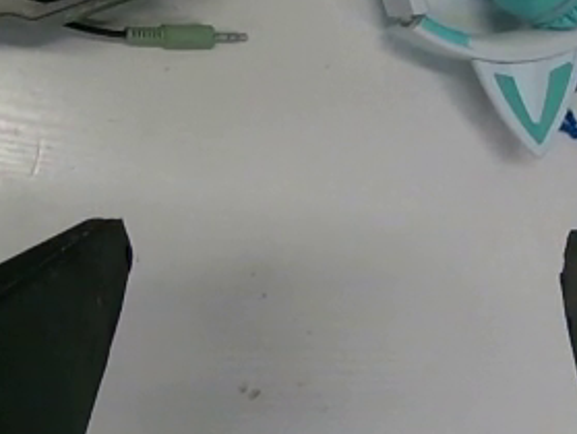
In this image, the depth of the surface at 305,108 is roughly 12.8 inches.
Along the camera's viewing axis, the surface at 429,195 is 13.6 inches out.
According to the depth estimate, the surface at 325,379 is 13.0 inches from the camera.
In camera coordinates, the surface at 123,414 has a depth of 12.0 inches.
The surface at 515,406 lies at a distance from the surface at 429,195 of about 4.1 inches.
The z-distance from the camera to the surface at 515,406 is 14.3 inches.
